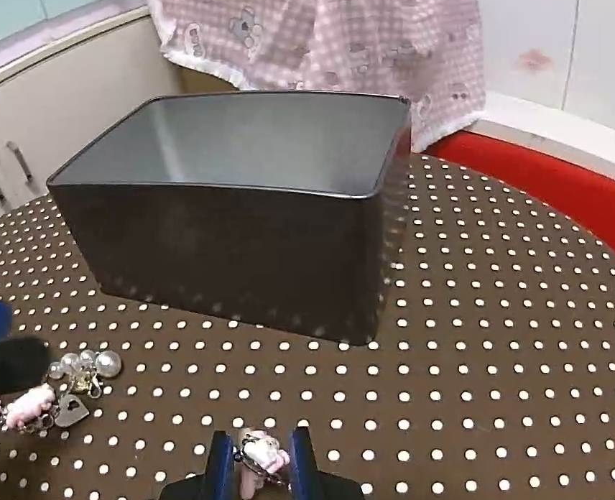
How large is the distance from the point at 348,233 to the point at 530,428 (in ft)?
0.317

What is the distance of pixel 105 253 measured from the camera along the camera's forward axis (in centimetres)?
19.1

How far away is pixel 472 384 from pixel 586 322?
0.237 ft

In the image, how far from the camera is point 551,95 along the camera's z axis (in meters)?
1.222

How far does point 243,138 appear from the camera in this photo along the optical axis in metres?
0.239

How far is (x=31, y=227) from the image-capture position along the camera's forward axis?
281 millimetres

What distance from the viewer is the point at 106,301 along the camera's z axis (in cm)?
20.8

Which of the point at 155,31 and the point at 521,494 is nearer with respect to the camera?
the point at 521,494

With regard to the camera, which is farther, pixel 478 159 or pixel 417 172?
pixel 478 159

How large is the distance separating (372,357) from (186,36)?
3.079 ft

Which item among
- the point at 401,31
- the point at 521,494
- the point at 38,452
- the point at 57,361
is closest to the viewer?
the point at 521,494

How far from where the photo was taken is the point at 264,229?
15.2 centimetres

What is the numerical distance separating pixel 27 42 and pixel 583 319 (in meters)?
1.052

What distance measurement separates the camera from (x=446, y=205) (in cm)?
24.8

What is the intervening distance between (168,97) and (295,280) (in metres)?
0.143

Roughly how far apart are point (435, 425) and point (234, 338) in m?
0.089

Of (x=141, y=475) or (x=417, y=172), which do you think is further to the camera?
(x=417, y=172)

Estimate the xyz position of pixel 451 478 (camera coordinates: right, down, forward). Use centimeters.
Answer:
(5.0, 7.3, 12.8)

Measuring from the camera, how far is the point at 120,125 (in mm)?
217

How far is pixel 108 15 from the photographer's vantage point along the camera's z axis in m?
0.908

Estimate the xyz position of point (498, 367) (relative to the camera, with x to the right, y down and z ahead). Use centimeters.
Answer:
(7.7, 4.3, 16.2)

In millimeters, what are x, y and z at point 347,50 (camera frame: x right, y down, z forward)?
(79, -367, 757)

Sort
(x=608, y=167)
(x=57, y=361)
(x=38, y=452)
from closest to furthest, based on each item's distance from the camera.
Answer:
(x=38, y=452), (x=57, y=361), (x=608, y=167)
